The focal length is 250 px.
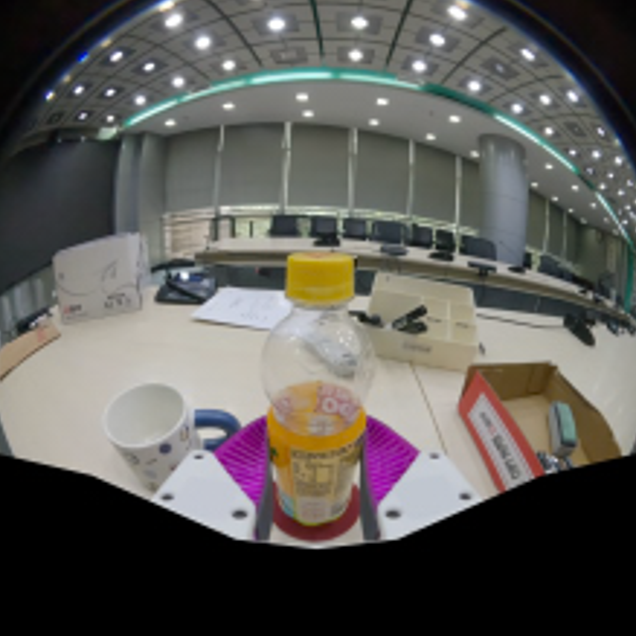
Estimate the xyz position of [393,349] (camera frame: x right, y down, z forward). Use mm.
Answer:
(134, 56, 434)

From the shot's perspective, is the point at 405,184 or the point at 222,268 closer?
the point at 222,268

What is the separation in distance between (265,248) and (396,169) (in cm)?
442.1

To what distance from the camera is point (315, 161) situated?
4.458m

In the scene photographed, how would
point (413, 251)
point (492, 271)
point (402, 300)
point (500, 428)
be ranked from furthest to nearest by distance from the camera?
point (413, 251) → point (492, 271) → point (402, 300) → point (500, 428)

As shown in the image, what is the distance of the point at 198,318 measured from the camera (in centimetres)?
55.7

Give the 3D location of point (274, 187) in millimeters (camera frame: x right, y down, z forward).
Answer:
(-874, -2633, 4588)

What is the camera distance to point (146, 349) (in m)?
0.421

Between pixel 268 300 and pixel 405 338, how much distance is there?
0.389m

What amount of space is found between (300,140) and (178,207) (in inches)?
114.75

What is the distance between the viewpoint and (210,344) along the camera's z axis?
463 millimetres

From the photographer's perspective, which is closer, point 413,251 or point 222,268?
point 222,268

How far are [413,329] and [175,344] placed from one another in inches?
17.66

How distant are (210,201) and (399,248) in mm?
4329

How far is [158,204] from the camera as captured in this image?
4.065 meters

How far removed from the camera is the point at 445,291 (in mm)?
490

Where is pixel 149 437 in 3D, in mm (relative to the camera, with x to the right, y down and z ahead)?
(-198, 140, 223)

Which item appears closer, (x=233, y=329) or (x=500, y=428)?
(x=500, y=428)

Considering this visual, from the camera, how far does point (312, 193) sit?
473.2 centimetres

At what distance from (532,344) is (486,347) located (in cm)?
20.2

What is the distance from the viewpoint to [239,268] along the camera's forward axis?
1833mm

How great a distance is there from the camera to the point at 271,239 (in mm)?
2404

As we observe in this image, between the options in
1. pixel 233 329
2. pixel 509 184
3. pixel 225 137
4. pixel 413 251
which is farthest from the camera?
pixel 225 137
